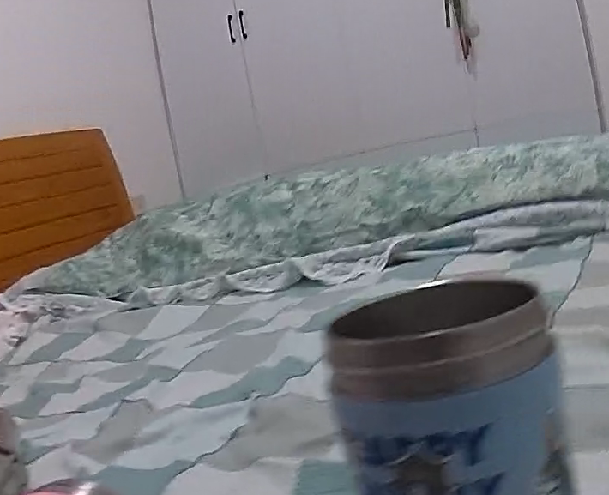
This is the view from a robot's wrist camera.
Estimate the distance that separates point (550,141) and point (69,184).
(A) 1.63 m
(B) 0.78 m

A

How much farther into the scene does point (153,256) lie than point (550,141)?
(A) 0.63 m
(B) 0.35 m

B

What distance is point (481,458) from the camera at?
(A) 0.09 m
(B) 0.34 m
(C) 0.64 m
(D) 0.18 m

D

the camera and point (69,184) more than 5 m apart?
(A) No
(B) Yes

A

